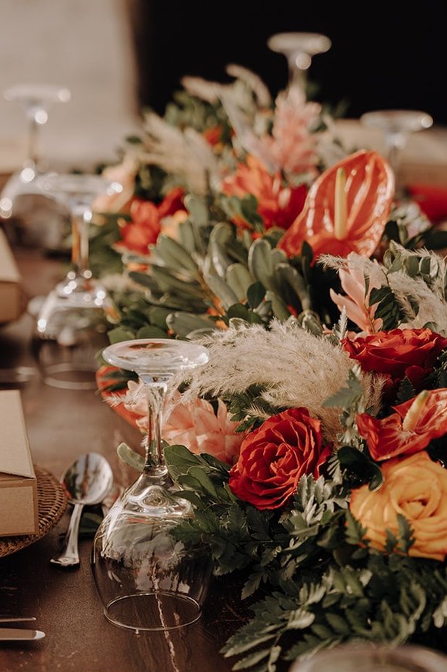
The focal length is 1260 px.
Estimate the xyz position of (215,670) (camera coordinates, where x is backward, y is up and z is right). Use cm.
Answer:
(-95, -25, -1)

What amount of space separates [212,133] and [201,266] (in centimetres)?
64

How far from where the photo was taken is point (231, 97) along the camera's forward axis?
1.90m

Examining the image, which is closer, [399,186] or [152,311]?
[152,311]

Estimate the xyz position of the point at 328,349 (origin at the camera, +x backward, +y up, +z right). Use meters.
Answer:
(-1.00, -0.01, 0.08)

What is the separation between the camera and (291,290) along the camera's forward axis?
126cm

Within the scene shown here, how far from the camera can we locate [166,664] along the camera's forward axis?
948 millimetres

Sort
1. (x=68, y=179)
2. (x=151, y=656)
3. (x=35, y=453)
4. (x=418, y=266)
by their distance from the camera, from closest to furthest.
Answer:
1. (x=151, y=656)
2. (x=418, y=266)
3. (x=35, y=453)
4. (x=68, y=179)

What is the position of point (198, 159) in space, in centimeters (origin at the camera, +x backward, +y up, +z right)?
(-179, 25, -4)

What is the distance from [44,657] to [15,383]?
25.7 inches

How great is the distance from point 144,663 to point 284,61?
17.8 ft

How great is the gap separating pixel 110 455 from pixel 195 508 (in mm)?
349

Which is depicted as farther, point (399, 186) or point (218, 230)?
point (399, 186)

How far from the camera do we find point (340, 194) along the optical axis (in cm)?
132

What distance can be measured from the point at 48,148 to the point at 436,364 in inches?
197

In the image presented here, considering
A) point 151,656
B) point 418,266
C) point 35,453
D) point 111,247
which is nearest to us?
point 151,656

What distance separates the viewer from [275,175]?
1.60 m

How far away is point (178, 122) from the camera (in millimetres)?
2151

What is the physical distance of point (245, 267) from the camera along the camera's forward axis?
1.33 meters

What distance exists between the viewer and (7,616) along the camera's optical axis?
1.01 meters

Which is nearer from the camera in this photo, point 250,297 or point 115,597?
point 115,597

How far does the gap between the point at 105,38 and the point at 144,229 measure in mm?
7344

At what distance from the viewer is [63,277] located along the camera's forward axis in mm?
2019
